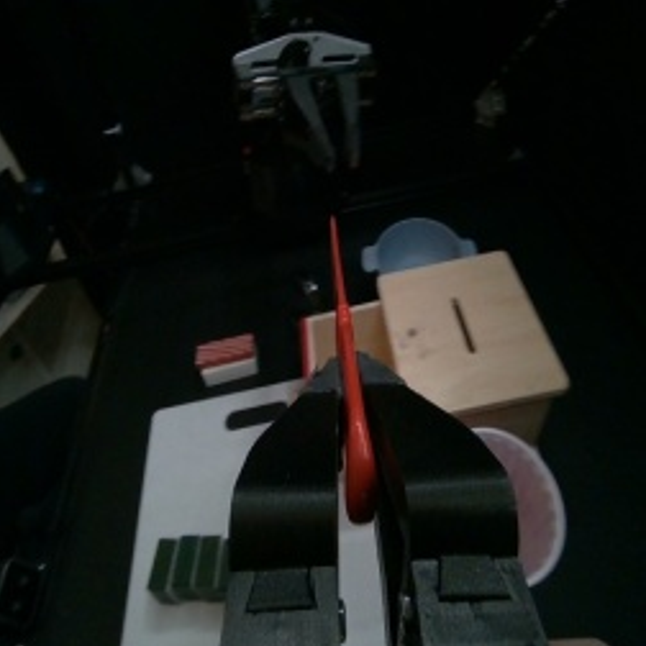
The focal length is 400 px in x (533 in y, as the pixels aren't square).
**Question:** Please determine how far apart point x=211, y=455 and point x=85, y=537 are. (in inches)
**Answer:** 5.6 inches

**Question:** Hey, which is nearer the camera, point x=211, y=455 or point x=596, y=626?
**Answer:** Point x=596, y=626

**Question:** quick check: point x=375, y=267 or point x=49, y=570 closer to cam?
**Answer:** Point x=49, y=570

**Question:** i need the depth for point x=114, y=296
(in inches)
**Answer:** 24.5 inches

**Question:** Depth to point x=224, y=242, please. (in inches)
**Answer:** 26.2 inches

**Question:** How far into the scene is point x=85, y=537, counting from the camera (inches)?
**Answer:** 16.6 inches

